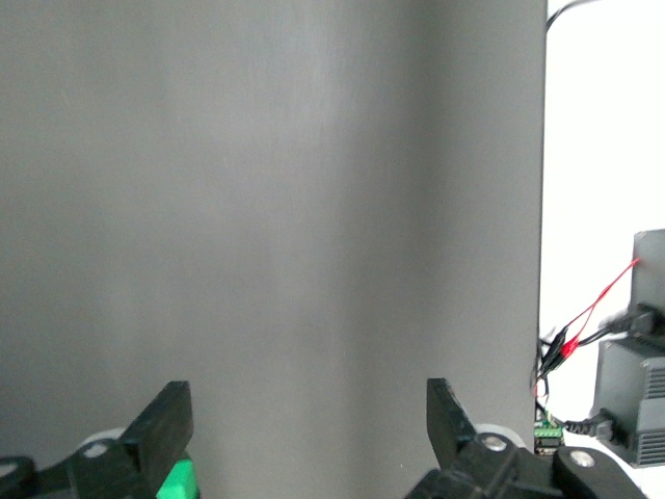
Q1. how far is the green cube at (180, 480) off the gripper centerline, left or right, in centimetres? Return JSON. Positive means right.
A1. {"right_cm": -13.5}

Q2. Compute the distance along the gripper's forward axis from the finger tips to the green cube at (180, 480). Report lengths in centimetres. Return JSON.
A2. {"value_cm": 19.3}

